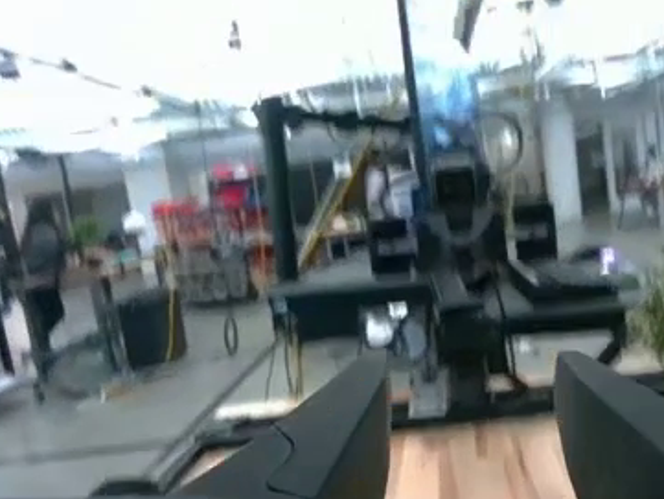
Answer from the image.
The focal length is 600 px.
| lens-to-spot at pixel (655, 179) distance (feet) | 12.0 |
| nearest pick (the spot at pixel (24, 393), the spot at pixel (28, 291)) | spot at pixel (24, 393) |
| the spot at pixel (617, 474)/the spot at pixel (127, 199) farther from lens | spot at pixel (127, 199) |
| the spot at pixel (28, 291) ↔ the spot at pixel (127, 199) distance (feet) | 2.8 |
| which farther the spot at pixel (293, 461) or the spot at pixel (148, 80) | spot at pixel (148, 80) |
